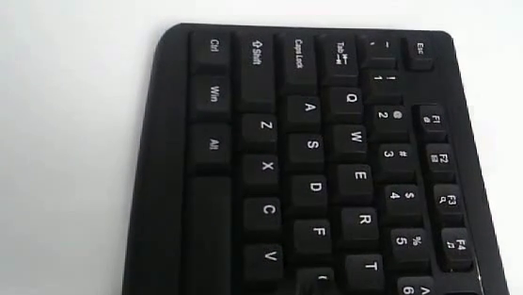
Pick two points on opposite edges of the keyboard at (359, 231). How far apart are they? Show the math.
Real size ≈ 14.6 cm
Opposite edges: (130, 214), (496, 242)
Size in the image = sqrt((496 - 130)^2 + (242 - 214)^2) = 367 px
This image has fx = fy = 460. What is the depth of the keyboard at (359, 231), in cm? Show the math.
Depth = focal length * real size / size in the image = 460 * 14.6 / 367 = 18.3 cm
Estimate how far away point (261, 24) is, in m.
0.235
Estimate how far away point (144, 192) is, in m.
0.181
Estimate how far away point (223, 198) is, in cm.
17.9
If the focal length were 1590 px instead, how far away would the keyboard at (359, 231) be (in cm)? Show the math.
Depth = focal length * real size / size in the image = 1590 * 14.6 / 367 = 63.3 cm
